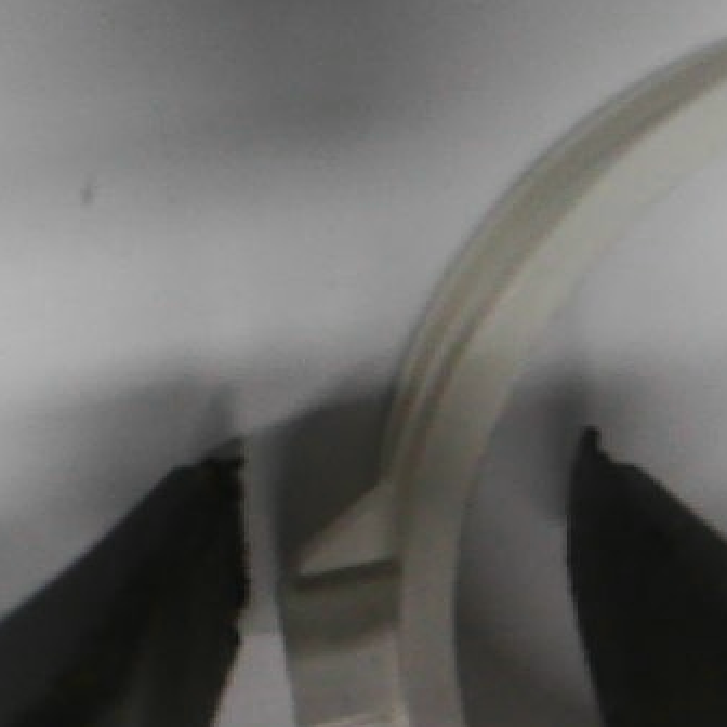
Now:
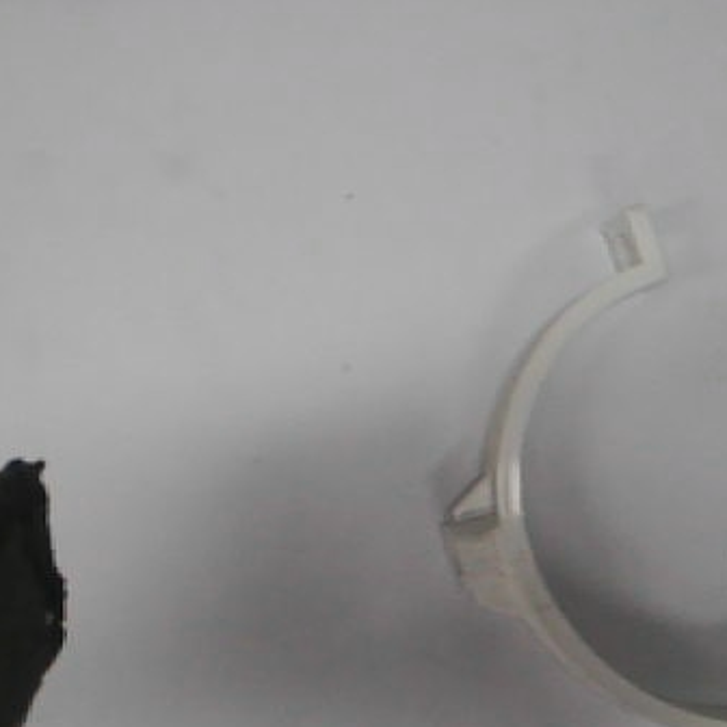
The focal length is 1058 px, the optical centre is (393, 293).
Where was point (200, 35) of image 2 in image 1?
out of view
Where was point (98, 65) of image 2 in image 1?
out of view
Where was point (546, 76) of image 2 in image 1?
out of view
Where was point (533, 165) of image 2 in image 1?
out of view
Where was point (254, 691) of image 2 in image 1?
out of view
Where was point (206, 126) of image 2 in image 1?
out of view
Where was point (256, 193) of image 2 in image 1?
out of view
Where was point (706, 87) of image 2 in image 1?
out of view
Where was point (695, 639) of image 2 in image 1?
out of view
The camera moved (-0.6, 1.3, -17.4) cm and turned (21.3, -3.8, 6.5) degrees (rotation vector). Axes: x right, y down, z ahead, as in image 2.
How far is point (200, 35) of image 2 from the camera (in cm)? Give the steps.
Same point in image 1: out of view, so can't triangulate
Depth by eye ≈ 29.2 cm
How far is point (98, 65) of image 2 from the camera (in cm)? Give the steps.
Same point in image 1: out of view, so can't triangulate
Depth by eye ≈ 28.7 cm
